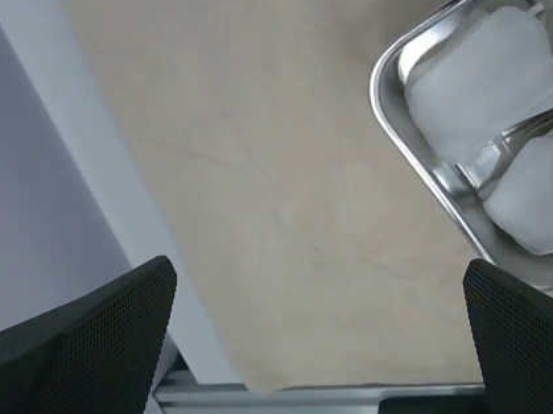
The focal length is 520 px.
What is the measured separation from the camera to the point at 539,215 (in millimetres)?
286

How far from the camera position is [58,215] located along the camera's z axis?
0.404m

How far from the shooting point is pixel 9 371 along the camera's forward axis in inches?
2.97

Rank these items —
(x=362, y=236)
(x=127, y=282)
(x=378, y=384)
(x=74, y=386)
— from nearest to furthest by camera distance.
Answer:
(x=74, y=386) → (x=127, y=282) → (x=362, y=236) → (x=378, y=384)

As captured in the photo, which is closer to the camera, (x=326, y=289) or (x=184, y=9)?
(x=184, y=9)

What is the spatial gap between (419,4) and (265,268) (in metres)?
0.206

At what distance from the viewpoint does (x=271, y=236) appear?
35.7 cm

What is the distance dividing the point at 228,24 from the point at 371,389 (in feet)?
0.956

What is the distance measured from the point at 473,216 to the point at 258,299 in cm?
17.3

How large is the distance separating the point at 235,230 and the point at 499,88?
0.641ft

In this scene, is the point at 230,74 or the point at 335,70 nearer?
the point at 335,70

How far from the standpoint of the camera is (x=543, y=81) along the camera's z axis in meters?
0.249

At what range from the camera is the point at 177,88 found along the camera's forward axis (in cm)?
32.1

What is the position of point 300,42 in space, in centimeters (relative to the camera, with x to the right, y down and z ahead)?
(1.3, -9.0, 28.0)

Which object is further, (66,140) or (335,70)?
(66,140)

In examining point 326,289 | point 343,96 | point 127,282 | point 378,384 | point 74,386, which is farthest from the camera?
point 378,384

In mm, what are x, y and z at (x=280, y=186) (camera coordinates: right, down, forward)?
(3, -13, 333)

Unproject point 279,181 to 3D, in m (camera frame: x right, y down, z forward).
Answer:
(0.002, -0.017, 0.332)

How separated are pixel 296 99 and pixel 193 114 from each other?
7.0 centimetres

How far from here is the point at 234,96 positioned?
311mm

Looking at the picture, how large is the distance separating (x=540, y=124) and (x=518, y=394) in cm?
19.8

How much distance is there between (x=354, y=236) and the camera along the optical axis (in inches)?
13.18

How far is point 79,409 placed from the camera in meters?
0.095
